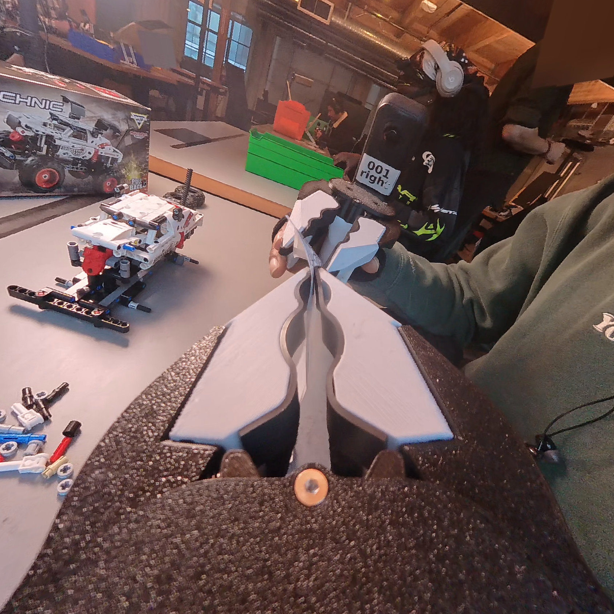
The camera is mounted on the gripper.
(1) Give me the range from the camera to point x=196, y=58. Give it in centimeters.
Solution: That's 409.2 cm.
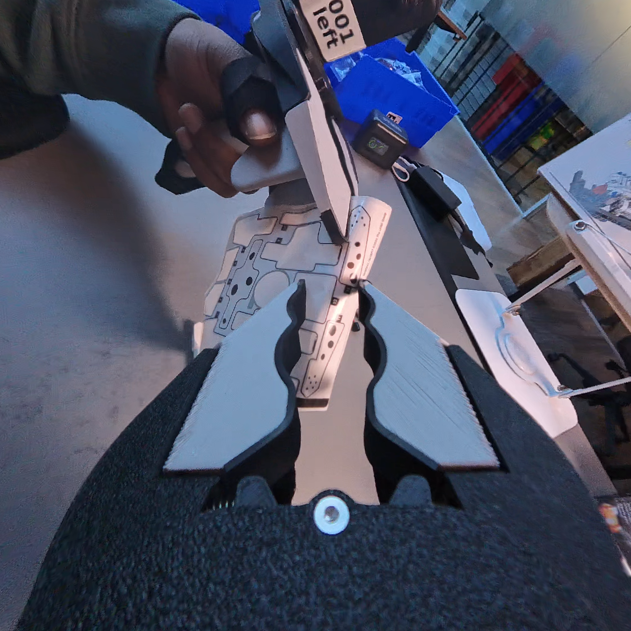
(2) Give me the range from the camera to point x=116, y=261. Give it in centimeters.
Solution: That's 23.4 cm.
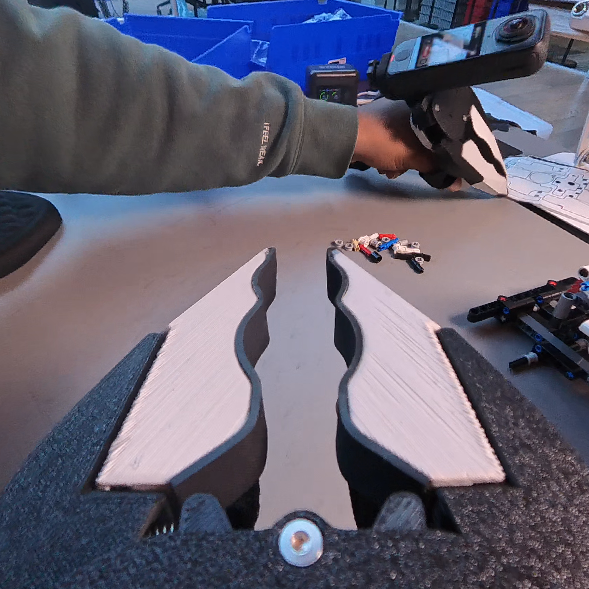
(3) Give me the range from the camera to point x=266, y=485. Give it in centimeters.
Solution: That's 20.2 cm.
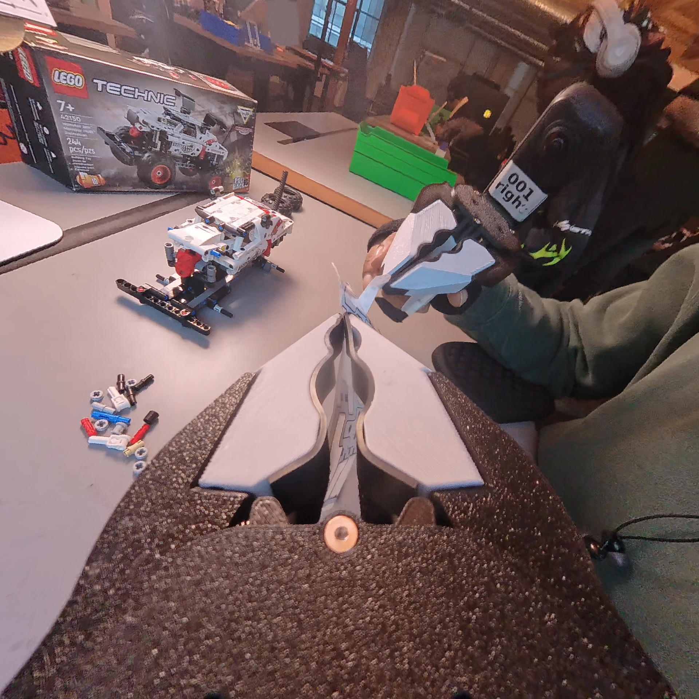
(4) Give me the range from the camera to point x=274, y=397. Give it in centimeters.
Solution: That's 8.7 cm.
